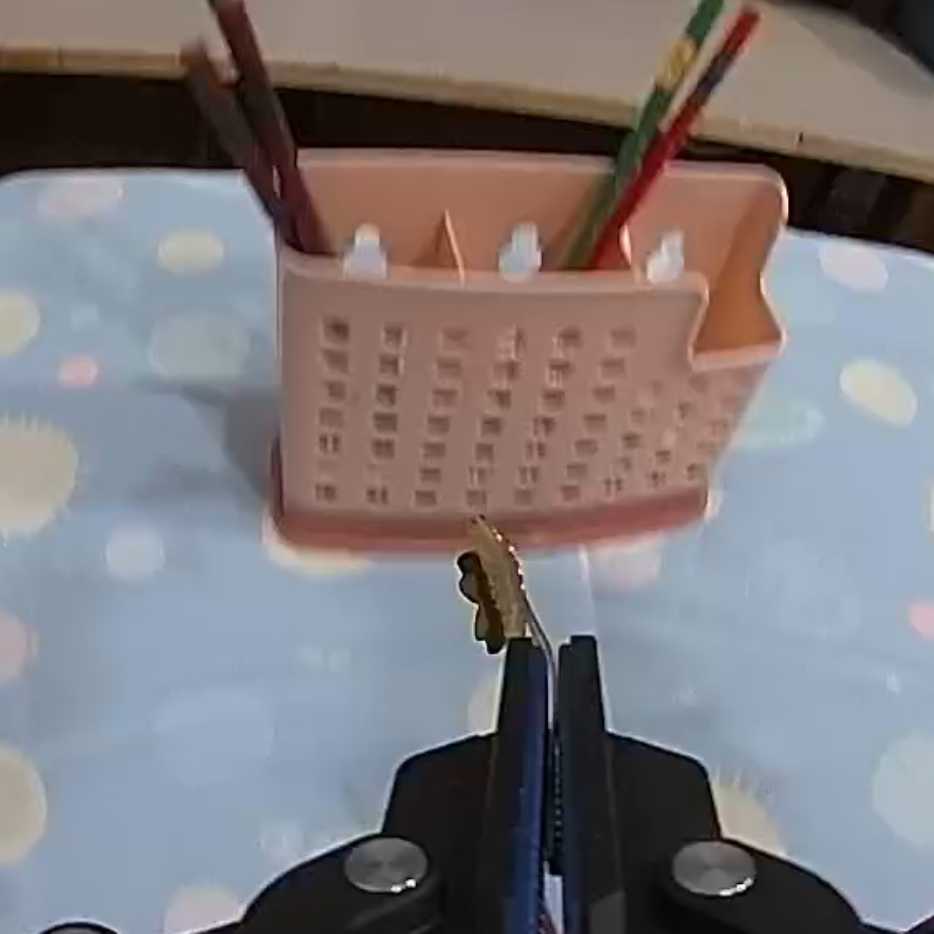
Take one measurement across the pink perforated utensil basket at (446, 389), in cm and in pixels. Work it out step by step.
True size ≈ 17.4 cm
Opposite edges: (280, 349), (776, 357)
Apparent size = √((776 − 280)² + (357 − 349)²) = 496 px
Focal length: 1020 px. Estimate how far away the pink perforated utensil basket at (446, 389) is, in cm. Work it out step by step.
Distance = focal length × true size ÷ apparent size = 1020 × 17.4 ÷ 496 = 35.8 cm
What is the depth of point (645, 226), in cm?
37.8
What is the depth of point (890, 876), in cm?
33.7
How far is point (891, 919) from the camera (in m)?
0.33
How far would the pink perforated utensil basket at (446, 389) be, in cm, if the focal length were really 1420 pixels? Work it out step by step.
Distance = focal length × true size ÷ apparent size = 1420 × 17.4 ÷ 496 = 49.8 cm
